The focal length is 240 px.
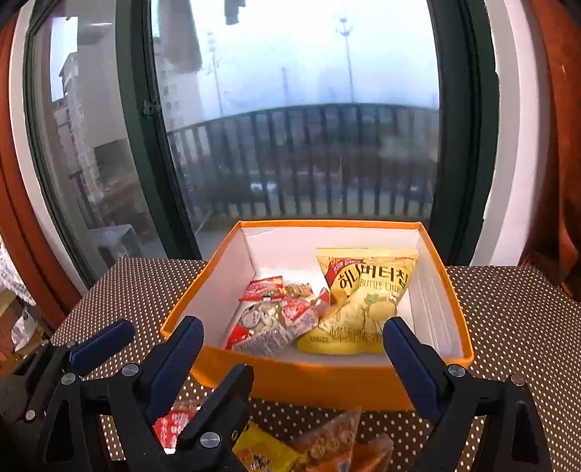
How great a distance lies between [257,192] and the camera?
62.3 centimetres

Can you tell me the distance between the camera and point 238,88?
1.592 feet

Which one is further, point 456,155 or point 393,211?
point 393,211

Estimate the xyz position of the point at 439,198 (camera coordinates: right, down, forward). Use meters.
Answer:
(0.361, -0.097, 0.509)

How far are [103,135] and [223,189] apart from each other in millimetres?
511

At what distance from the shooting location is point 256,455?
149 millimetres

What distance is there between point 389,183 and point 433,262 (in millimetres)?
325

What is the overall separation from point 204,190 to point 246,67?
1.152ft

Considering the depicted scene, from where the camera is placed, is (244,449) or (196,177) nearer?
(244,449)

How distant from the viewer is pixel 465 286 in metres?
0.34

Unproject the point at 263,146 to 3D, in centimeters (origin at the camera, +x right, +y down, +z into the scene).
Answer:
(-6.5, -21.4, 55.5)

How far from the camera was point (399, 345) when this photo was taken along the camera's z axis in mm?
87

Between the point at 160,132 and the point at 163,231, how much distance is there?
285 millimetres

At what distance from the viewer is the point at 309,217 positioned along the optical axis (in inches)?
25.04

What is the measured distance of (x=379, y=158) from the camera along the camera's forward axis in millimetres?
518

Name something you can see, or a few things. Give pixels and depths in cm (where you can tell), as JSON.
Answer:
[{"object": "orange box", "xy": [326, 381], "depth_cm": 17.4}, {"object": "yellow chip bag", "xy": [361, 298], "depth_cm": 26.6}, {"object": "yellow packet", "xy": [262, 457], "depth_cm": 14.9}, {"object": "red packet", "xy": [171, 423], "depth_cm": 17.6}, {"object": "brown white-dotted tabletop", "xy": [532, 326]}, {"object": "orange clear packet", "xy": [341, 449]}]

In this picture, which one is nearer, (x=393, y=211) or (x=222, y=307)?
(x=222, y=307)

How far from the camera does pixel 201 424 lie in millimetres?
61
